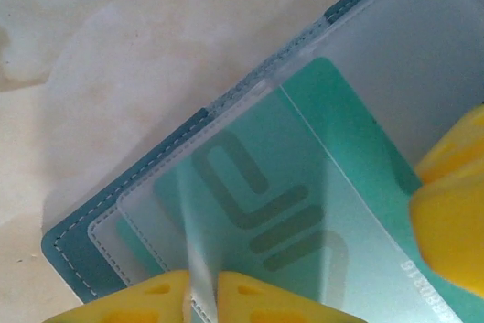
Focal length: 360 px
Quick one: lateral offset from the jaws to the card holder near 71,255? Probably 3.5 centimeters left.
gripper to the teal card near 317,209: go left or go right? Confirmed: right.
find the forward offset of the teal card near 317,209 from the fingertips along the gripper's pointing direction I'd say 0.7 centimeters.
